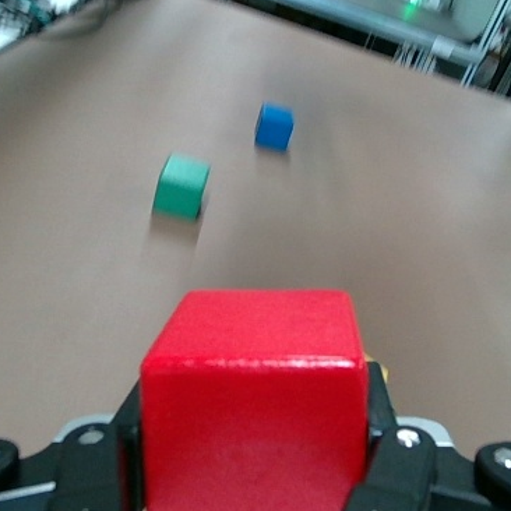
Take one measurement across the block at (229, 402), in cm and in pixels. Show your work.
Real span ~ 4.8 cm
Opposite edges: (143, 402), (366, 402)
Span in pixels = 366 - 143 = 223 px
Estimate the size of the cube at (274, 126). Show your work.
Real span ~ 6.4 cm
Opposite edges: (269, 147), (280, 106)
Span in pixels = sqrt((280 - 269)**2 + (147 - 106)**2) = 42 px
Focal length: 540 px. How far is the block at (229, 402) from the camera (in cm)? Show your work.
Depth = focal length * real span / span in pixels = 540 * 4.8 / 223 = 11.6 cm
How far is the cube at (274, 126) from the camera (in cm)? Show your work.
Depth = focal length * real span / span in pixels = 540 * 6.4 / 42 = 82.3 cm
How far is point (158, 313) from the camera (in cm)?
48.7
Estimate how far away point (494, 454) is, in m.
0.109
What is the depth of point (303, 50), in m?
1.375
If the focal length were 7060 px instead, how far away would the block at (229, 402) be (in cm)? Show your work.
Depth = focal length * real span / span in pixels = 7060 * 4.8 / 223 = 152.0 cm
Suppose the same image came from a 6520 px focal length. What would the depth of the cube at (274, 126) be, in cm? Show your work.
Depth = focal length * real span / span in pixels = 6520 * 6.4 / 42 = 993.5 cm
